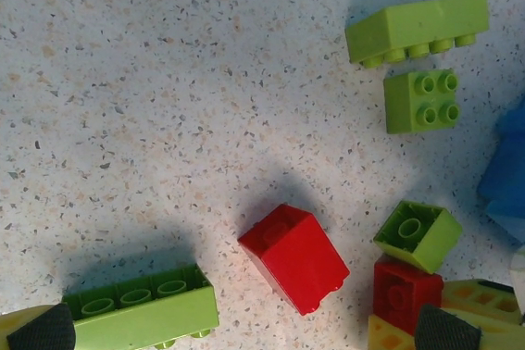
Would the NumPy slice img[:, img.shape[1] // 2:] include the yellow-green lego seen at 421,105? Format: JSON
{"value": "yes"}
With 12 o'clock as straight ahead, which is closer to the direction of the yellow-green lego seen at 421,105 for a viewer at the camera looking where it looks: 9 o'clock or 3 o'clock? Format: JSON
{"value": "3 o'clock"}
